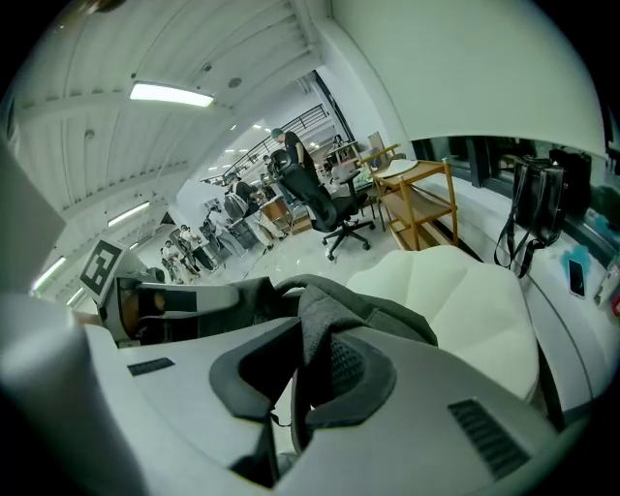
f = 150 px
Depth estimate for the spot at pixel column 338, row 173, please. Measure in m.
Around 2.73 metres.
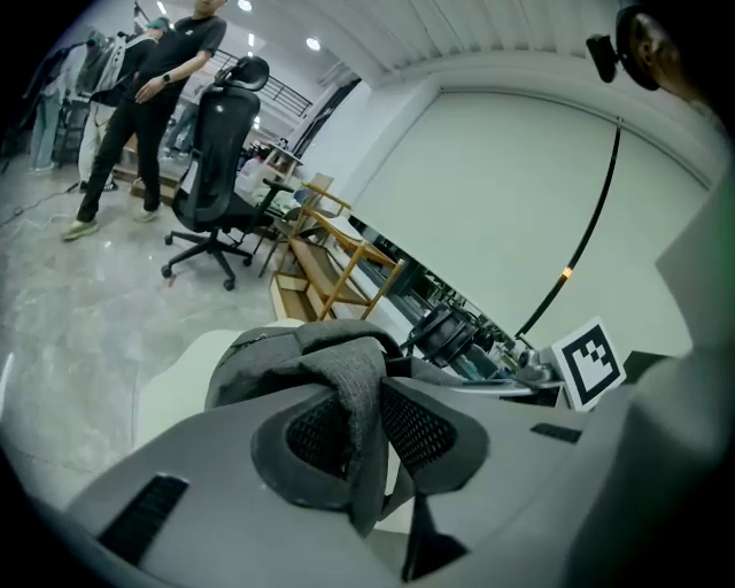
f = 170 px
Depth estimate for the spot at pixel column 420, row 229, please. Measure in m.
Around 1.11 metres.
